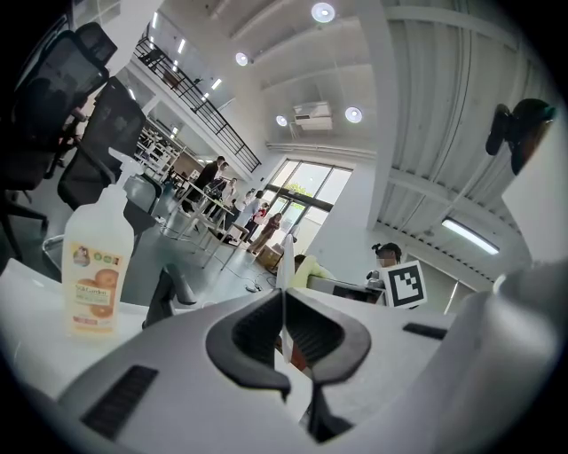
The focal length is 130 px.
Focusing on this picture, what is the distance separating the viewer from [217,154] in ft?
15.778

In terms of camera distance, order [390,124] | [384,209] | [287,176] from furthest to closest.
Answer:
[287,176]
[384,209]
[390,124]

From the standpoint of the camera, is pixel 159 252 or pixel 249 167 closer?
pixel 159 252

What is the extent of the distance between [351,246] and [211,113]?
21.580 feet

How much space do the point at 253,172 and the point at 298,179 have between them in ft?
8.044

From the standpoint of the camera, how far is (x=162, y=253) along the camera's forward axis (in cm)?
110.2

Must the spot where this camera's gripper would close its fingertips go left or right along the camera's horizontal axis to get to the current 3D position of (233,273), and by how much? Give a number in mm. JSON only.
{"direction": "left", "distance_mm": 742}

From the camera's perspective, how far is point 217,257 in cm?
204.8

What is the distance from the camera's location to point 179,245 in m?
1.499

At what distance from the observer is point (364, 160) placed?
155.96 inches

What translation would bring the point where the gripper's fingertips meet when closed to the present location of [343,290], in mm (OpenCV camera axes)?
(90, 51, 79)

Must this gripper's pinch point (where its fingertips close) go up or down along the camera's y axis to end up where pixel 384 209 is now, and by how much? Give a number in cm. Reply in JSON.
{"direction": "up", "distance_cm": 37.9}

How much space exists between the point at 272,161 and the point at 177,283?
262.19 inches

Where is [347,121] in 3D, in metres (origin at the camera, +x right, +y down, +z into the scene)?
(2.262, -3.575, 3.683)

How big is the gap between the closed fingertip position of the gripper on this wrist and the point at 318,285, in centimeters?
13.0

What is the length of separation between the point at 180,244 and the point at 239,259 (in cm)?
132.5

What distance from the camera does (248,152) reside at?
580.0cm

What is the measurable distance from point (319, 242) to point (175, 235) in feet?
10.908

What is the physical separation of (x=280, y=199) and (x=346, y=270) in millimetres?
3565

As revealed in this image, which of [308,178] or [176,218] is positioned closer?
[176,218]

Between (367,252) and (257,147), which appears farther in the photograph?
(257,147)

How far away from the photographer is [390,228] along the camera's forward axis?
9.630 feet

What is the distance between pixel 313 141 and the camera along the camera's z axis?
494.4 cm

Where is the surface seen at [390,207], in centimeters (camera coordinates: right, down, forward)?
(228.0, -34.4, 234.8)

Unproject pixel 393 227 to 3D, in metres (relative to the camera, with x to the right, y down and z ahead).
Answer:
(2.862, 0.081, 2.861)

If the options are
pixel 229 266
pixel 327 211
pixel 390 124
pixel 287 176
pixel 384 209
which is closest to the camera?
pixel 390 124

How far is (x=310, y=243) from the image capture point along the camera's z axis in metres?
4.055
